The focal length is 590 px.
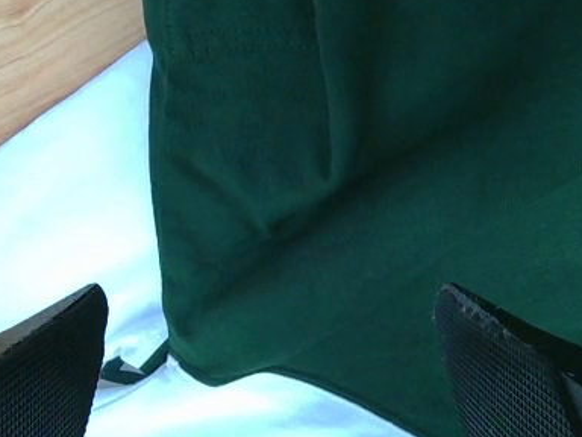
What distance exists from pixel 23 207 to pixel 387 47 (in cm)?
17.3

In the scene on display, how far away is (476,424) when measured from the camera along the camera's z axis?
0.402ft

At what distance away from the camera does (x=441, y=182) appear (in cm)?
17.3

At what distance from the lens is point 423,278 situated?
21.5 cm

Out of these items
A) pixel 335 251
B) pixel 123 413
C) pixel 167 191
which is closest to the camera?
pixel 335 251

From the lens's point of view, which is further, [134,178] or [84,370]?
[134,178]

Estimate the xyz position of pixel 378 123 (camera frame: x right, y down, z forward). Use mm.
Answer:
(27, -29, 181)

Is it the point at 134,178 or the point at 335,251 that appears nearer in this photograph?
the point at 335,251

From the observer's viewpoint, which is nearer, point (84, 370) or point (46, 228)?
point (84, 370)

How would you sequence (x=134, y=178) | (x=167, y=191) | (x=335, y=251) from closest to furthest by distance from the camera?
(x=335, y=251), (x=167, y=191), (x=134, y=178)

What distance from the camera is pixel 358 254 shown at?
0.624ft

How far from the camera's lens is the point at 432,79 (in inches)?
6.73

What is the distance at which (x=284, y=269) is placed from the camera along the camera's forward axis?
206mm

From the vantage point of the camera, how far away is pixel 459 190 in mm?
171

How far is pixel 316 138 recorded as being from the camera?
7.37 inches

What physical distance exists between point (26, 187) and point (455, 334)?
0.630 ft

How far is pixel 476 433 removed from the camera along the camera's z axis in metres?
0.123

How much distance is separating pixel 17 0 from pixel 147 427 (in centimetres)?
19.7

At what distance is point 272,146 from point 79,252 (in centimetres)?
11.5

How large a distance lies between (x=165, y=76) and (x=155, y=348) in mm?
118

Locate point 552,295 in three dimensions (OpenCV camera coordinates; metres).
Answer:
(0.091, 0.027, 0.205)

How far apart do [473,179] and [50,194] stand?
173 millimetres

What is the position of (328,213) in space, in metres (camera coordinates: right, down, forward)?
(0.012, -0.002, 0.196)
